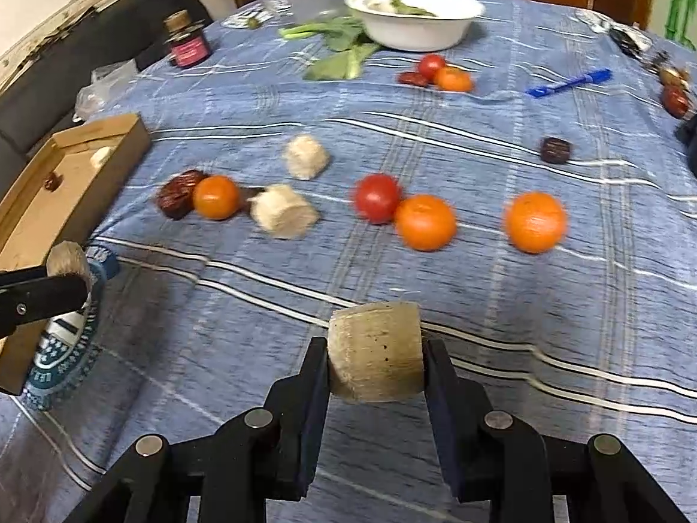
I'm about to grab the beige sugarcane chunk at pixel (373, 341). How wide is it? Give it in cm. 2.8 centimetres
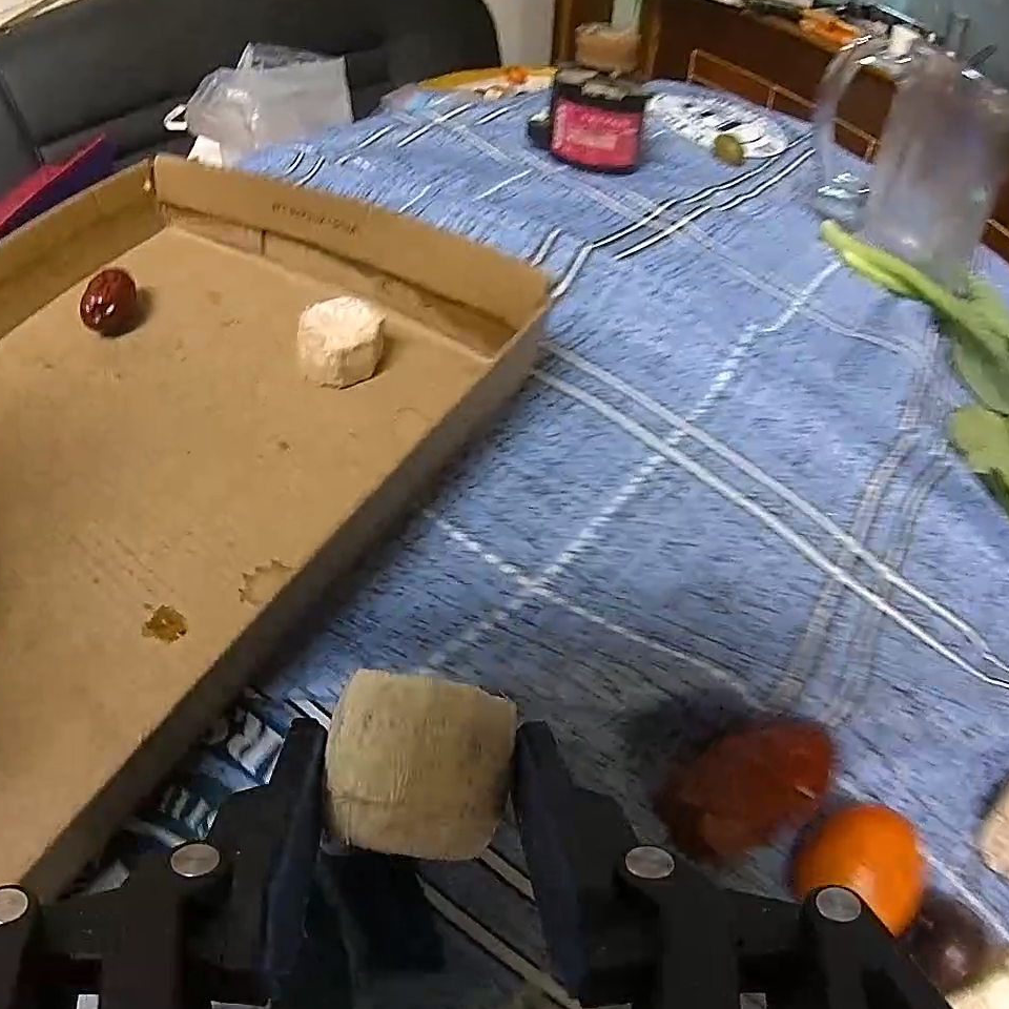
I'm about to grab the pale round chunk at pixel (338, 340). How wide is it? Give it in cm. 2.7 centimetres
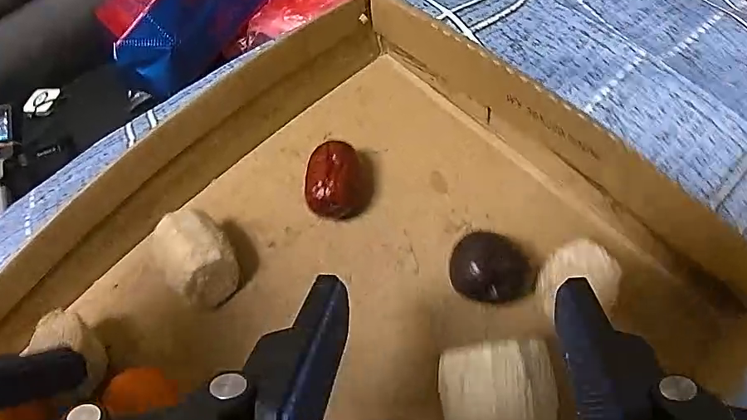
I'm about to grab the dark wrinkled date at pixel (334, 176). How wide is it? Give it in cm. 2.3 centimetres
